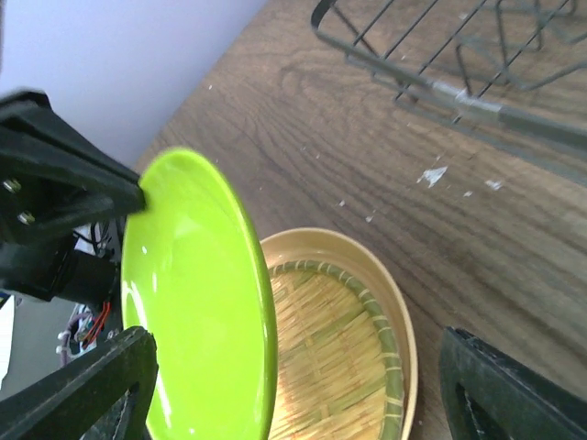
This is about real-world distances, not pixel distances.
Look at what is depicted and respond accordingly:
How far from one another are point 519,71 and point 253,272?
0.27 meters

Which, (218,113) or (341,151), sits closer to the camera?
(341,151)

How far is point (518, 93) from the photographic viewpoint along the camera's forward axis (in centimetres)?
25.4

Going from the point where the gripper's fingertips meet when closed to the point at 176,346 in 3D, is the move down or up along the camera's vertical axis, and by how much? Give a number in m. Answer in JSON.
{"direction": "down", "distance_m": 0.033}

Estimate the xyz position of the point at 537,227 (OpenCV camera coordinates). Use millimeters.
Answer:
(145, 5, 209)

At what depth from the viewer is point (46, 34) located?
21.65 inches

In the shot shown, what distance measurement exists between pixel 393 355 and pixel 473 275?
72mm

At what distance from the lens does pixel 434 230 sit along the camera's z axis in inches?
9.74

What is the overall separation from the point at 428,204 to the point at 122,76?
59.4cm

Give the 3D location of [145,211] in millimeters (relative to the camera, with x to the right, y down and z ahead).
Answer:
(-82, -5, 200)

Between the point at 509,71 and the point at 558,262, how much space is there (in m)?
0.15

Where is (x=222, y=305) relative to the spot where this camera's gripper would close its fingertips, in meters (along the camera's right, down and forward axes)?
(-0.033, 0.005, 0.069)

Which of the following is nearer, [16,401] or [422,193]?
[16,401]

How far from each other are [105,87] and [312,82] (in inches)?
16.24

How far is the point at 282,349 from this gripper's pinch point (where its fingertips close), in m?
0.18

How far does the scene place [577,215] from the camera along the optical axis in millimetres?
200

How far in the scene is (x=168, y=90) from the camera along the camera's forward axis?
2.208 feet

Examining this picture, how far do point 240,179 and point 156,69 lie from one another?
1.215ft

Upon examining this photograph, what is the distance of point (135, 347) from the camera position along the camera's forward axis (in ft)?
0.28

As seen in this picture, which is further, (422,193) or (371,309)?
(422,193)

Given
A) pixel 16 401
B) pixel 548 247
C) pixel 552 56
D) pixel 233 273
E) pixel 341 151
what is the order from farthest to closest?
pixel 341 151
pixel 552 56
pixel 548 247
pixel 233 273
pixel 16 401

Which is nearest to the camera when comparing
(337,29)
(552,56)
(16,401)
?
(16,401)

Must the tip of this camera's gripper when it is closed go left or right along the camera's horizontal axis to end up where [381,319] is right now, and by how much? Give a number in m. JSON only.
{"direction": "right", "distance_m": 0.052}

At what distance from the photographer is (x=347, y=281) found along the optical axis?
9.47 inches

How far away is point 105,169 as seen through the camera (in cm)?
19.4

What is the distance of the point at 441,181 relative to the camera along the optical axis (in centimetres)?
26.1

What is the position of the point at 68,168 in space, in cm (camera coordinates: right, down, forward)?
(-11.5, -2.7, 18.2)
